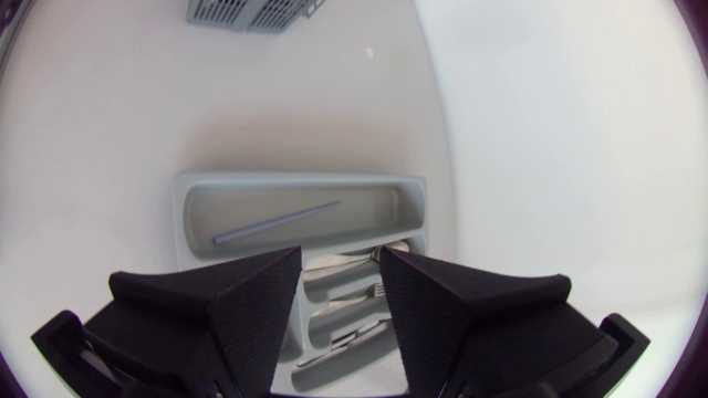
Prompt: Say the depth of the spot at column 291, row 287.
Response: About 11.3 cm.

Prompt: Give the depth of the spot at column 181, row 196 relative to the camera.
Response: Its depth is about 19.1 cm.

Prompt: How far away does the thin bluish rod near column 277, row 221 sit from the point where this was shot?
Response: Its depth is about 28.1 cm.

